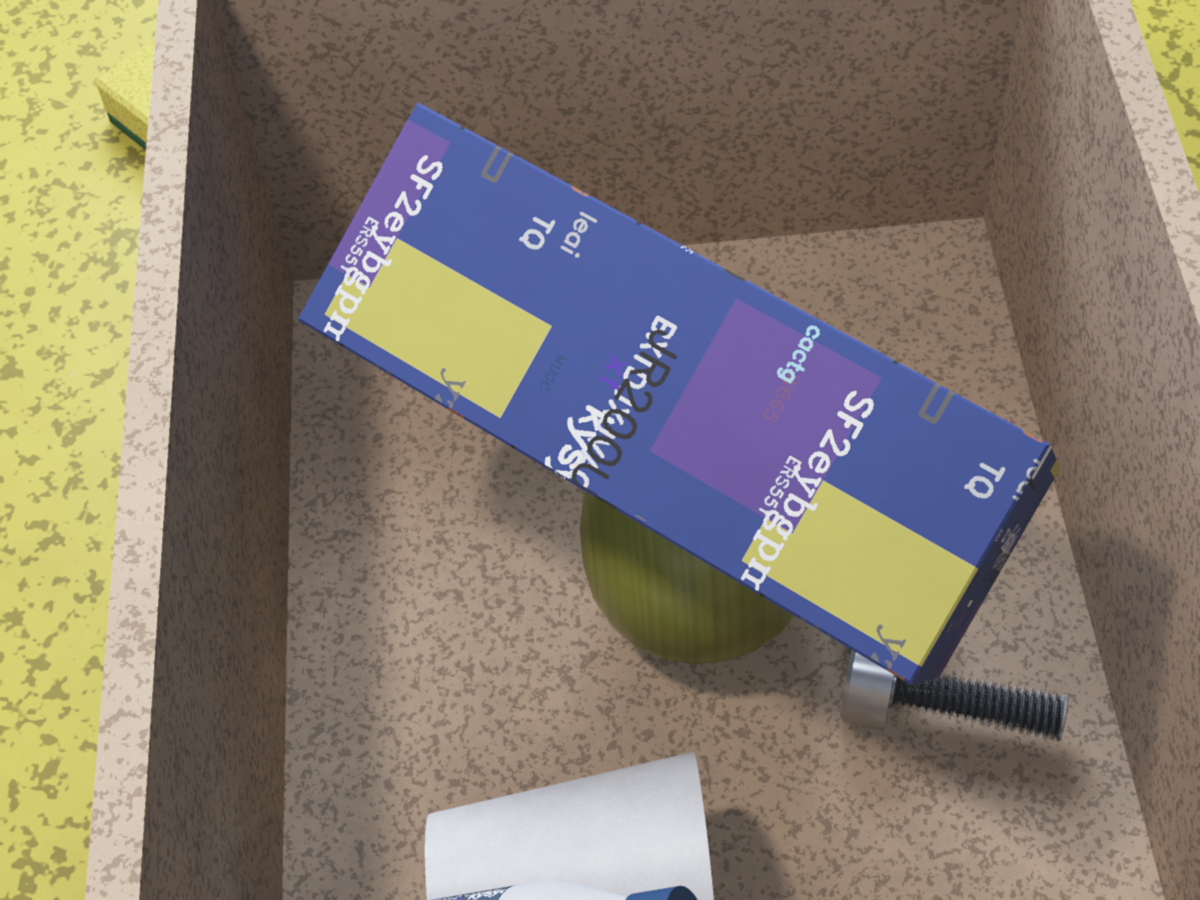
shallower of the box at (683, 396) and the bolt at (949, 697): The box
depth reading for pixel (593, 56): 660 mm
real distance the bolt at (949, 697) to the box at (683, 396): 165 mm
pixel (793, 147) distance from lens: 705 mm
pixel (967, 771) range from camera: 610 mm
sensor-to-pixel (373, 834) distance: 607 mm
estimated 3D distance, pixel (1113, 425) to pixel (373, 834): 270 mm
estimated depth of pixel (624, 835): 529 mm
